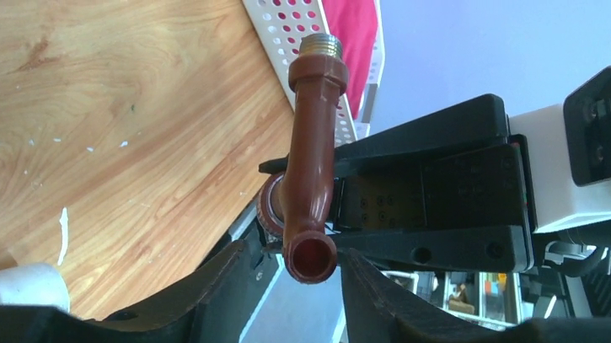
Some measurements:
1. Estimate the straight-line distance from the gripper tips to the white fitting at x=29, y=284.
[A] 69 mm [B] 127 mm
[B]
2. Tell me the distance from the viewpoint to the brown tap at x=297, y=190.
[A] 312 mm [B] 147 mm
[B]
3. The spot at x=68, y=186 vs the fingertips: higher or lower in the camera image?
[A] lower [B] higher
[B]
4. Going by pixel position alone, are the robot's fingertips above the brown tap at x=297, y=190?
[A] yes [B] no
[B]
